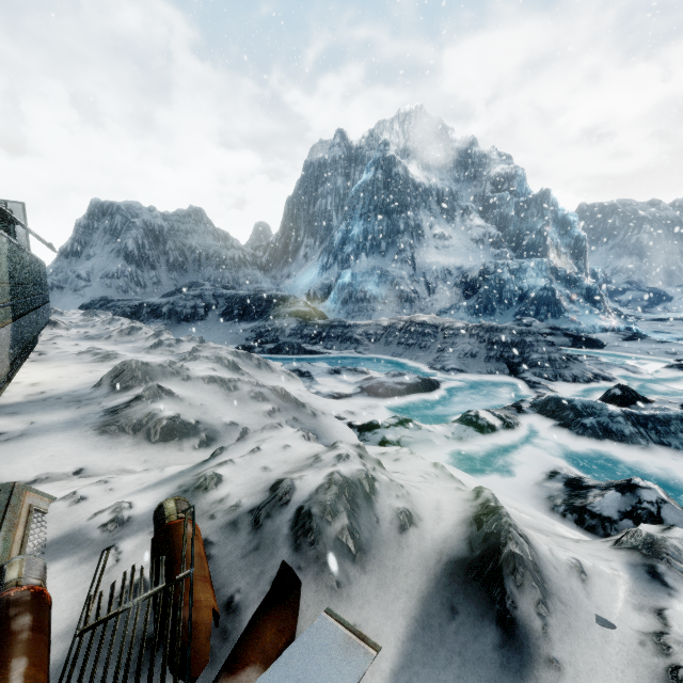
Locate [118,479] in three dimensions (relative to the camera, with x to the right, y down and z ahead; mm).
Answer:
(-2087, 1296, 3203)

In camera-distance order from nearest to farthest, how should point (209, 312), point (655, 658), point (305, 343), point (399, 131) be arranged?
point (655, 658) → point (305, 343) → point (209, 312) → point (399, 131)

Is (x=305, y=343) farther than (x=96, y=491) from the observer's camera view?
Yes

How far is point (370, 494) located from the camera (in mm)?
2727

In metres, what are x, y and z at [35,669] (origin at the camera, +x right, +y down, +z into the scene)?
(-1.29, 1.38, 1.44)

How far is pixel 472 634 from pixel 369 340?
45.1ft

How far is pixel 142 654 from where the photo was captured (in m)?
1.53

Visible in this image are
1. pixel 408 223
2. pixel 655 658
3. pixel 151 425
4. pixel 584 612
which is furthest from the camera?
pixel 408 223

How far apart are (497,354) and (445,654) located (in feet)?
37.0

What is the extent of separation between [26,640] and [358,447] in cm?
251

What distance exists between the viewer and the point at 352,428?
21.3 ft

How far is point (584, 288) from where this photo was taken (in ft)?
82.1

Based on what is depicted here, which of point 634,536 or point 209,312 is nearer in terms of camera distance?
point 634,536

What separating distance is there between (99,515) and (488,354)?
39.0ft

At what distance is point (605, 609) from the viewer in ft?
6.77

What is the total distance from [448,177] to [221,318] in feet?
133

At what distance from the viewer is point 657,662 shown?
1765 millimetres

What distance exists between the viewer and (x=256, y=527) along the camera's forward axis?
95.1 inches

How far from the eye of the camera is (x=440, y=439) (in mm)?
6270

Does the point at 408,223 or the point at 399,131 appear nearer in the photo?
the point at 408,223

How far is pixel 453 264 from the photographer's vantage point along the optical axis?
107ft

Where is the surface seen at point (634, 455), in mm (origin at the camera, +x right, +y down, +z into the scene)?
(5150, 1998, 6004)

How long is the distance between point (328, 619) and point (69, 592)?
62.7 inches
